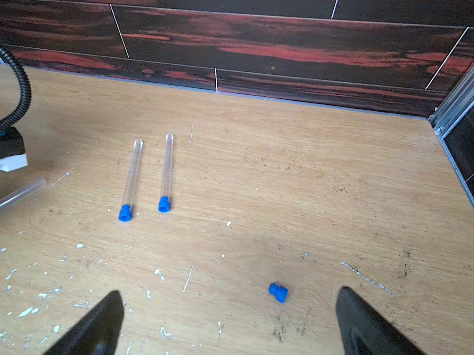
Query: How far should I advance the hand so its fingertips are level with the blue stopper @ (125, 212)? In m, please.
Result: 0.205
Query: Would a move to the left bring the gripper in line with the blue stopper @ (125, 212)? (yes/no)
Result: Yes.
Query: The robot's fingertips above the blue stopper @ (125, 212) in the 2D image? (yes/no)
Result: No.
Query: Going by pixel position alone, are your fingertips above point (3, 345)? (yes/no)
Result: Yes.
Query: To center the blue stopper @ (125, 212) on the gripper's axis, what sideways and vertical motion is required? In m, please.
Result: left 0.146 and down 0.108
